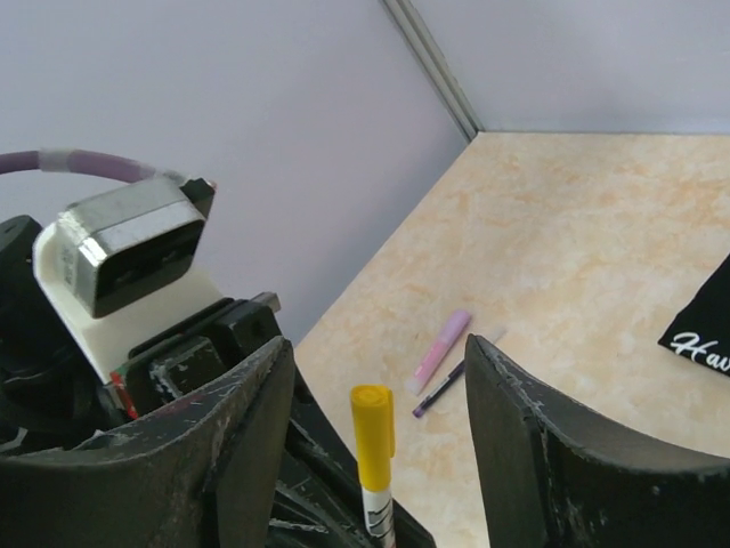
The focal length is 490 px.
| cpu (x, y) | Cpu not found. |
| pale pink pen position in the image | (x=439, y=349) |
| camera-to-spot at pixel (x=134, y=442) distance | 2.9 inches. |
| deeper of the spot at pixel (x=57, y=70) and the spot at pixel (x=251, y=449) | The spot at pixel (x=57, y=70). |
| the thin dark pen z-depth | 21.9 inches. |
